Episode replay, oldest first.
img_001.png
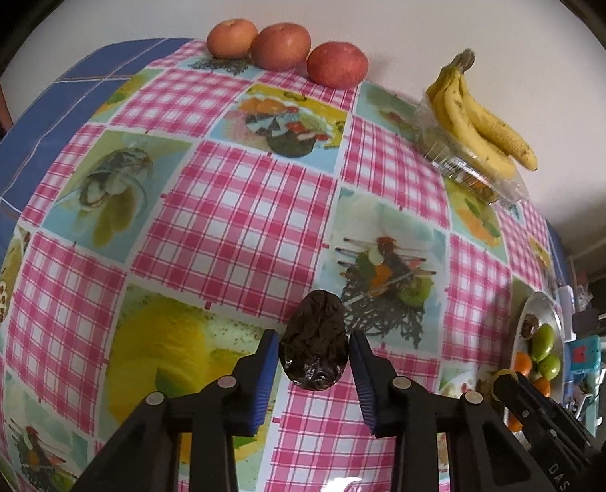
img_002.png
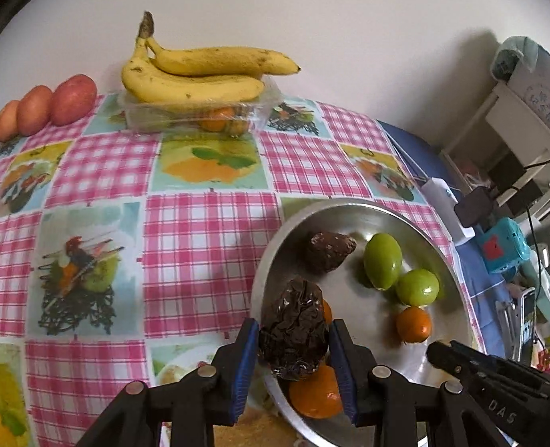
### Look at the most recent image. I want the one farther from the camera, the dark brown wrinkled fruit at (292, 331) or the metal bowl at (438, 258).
the metal bowl

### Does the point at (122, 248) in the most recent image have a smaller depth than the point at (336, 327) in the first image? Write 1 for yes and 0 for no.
0

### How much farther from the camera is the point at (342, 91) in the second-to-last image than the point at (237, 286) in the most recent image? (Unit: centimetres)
9.9 centimetres

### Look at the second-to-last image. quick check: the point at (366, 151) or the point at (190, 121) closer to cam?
the point at (190, 121)

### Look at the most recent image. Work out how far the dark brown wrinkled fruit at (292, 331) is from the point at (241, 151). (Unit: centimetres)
about 22.1 centimetres

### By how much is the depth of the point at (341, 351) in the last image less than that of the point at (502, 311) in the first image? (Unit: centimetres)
12.6 centimetres

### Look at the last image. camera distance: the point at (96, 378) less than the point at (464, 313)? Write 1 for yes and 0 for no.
1

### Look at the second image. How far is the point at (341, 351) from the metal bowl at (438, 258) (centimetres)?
about 21.9 centimetres

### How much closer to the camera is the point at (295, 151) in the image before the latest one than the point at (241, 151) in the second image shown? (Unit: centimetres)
7.0 centimetres

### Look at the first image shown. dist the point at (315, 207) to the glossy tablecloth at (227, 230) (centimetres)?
about 7.0 centimetres

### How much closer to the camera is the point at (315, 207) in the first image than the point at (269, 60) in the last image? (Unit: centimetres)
6.6 centimetres

